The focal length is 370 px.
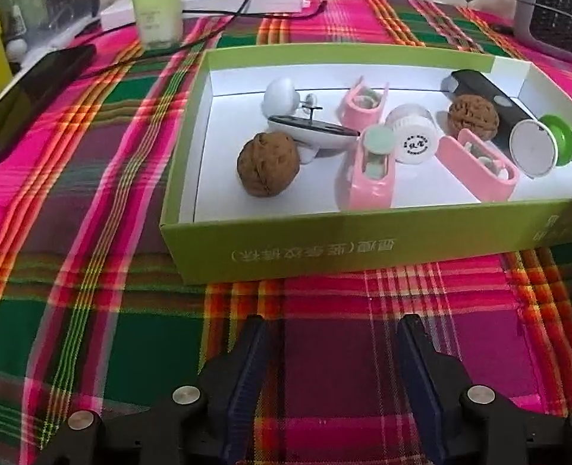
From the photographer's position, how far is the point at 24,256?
0.509 ft

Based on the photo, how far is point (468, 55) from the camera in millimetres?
213

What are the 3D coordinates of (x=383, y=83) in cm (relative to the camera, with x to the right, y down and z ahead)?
(6.5, -10.2, 23.0)

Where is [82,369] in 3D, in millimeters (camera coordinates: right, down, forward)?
(-81, 52, 120)

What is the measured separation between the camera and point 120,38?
1.131ft

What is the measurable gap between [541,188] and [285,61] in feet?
0.57

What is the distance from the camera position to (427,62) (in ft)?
0.71

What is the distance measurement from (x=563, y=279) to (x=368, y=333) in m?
0.10

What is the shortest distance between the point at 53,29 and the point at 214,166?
459 mm

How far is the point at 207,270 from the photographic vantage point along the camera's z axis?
13.5cm

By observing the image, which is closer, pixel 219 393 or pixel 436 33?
pixel 219 393

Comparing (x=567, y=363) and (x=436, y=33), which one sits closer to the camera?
(x=567, y=363)

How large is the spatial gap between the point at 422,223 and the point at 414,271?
29mm

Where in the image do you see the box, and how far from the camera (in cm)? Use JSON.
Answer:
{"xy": [392, 238], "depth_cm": 12.8}

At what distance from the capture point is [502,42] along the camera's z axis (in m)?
0.34

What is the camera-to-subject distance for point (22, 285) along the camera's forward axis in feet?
0.47

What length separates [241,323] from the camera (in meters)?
0.13
